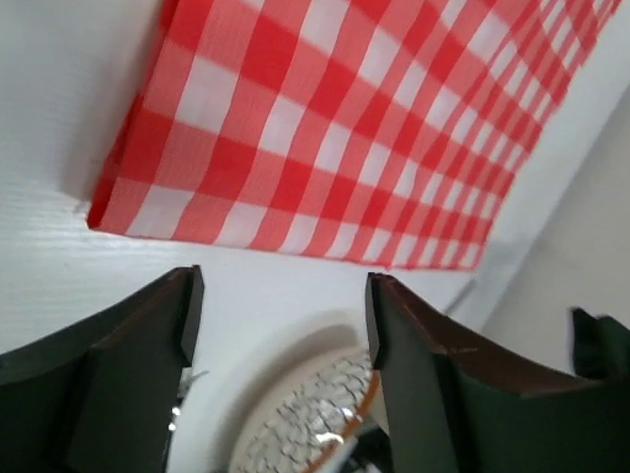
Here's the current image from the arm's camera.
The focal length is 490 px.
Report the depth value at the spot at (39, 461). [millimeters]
Around 63 mm.
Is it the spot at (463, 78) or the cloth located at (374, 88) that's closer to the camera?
It's the cloth located at (374, 88).
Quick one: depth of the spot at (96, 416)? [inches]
It's roughly 3.1 in from the lens.
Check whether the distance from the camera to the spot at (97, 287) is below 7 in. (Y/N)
N.
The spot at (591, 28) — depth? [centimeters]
The depth is 54.9 cm.
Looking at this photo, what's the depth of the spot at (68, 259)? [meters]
Close to 0.242 m.
